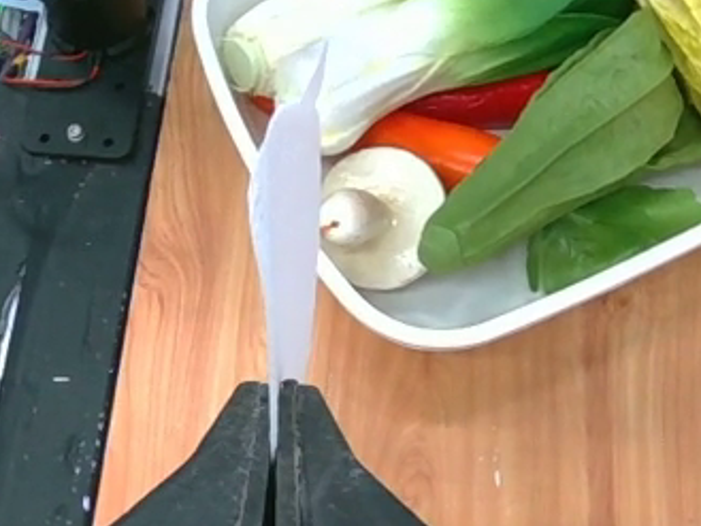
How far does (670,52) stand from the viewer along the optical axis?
0.53m

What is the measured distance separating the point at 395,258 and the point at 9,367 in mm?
224

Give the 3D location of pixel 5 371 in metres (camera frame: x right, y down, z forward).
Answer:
(-0.195, 0.061, 0.500)

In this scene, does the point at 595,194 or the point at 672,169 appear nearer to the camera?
the point at 595,194

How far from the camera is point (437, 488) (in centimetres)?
48.7

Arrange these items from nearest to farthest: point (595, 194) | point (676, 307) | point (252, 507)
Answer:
point (252, 507) → point (595, 194) → point (676, 307)

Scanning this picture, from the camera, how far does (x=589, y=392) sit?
1.674 ft

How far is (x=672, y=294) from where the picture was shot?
1.753 ft

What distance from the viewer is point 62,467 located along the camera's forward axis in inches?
18.92

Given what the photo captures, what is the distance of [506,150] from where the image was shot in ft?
1.55

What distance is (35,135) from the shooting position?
55.7 centimetres

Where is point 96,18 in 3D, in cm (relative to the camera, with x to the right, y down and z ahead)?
(-15.1, -14.5, 53.7)

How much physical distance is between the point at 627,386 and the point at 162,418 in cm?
25.6

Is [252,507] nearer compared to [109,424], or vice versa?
[252,507]

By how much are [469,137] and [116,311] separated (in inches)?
8.78

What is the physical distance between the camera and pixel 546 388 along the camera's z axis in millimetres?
511

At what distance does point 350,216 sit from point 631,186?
168 mm

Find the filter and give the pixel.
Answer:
(286, 214)
